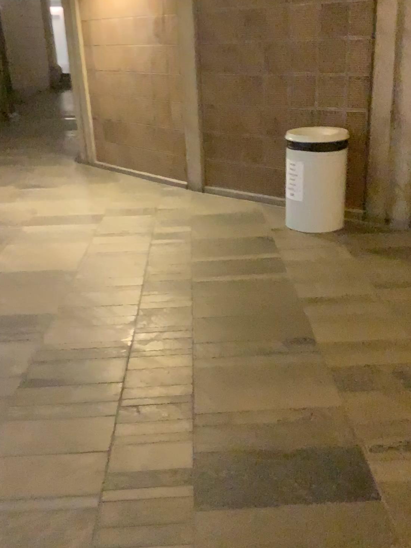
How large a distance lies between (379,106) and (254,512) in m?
3.31

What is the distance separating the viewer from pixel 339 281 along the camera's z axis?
3.57 metres

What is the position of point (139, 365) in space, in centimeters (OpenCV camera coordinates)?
(-30, 42, 275)

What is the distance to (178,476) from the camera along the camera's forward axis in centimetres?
206

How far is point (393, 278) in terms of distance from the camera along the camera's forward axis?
3.57 meters

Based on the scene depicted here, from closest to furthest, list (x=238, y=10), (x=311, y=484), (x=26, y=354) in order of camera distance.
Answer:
(x=311, y=484) → (x=26, y=354) → (x=238, y=10)

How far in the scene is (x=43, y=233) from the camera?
464cm

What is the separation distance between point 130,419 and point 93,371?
0.43 metres

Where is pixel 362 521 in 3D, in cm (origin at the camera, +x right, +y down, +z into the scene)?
(48, 75, 183)

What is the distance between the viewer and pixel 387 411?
7.69ft

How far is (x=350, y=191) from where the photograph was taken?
4721 millimetres

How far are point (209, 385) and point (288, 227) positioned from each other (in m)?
2.20

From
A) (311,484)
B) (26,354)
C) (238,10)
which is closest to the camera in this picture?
(311,484)

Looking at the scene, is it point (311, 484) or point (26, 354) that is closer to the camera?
point (311, 484)

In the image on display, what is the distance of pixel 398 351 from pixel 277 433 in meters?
0.85

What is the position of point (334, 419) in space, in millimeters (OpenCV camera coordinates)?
(496, 562, 2315)

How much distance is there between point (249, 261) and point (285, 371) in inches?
54.1

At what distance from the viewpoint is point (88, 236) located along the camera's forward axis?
4544mm

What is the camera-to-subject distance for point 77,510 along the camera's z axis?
193cm

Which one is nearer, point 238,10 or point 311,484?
point 311,484

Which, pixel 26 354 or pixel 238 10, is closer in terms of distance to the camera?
pixel 26 354

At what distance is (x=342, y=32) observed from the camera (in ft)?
14.2

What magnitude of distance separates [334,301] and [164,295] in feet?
3.16
